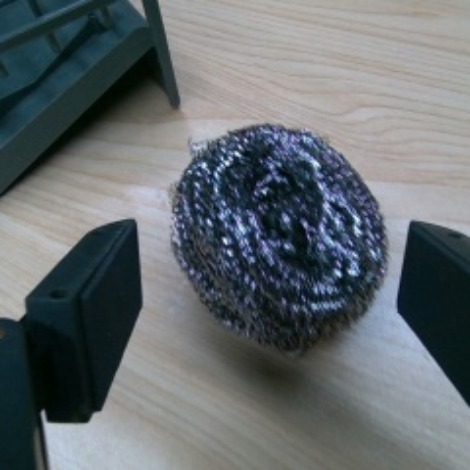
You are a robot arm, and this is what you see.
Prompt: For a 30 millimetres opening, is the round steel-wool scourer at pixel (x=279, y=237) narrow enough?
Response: no

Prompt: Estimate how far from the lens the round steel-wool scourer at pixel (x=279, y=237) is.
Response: ~0.109 metres

